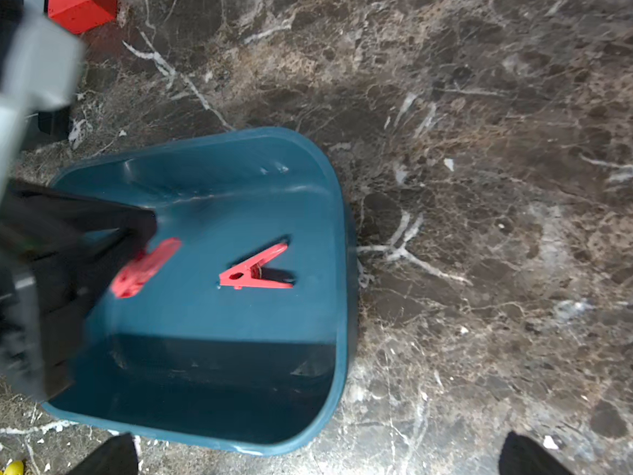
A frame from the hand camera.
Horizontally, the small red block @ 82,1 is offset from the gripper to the left.
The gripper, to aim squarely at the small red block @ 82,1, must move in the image up.
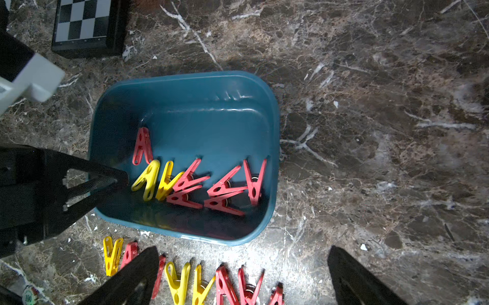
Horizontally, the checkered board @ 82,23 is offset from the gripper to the left.
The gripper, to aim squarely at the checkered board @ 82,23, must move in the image up.
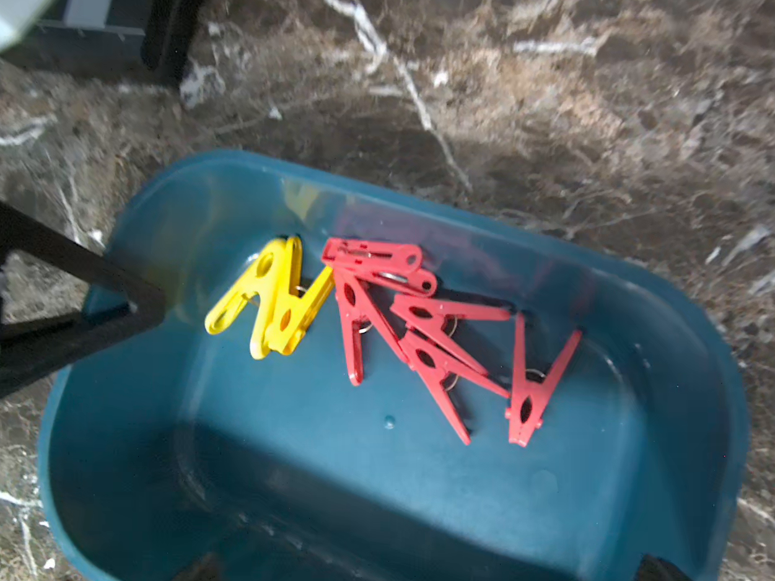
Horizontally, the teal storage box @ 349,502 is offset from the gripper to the left.
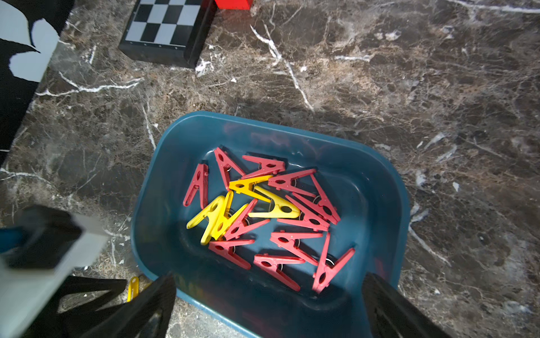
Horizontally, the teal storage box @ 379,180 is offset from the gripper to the right.
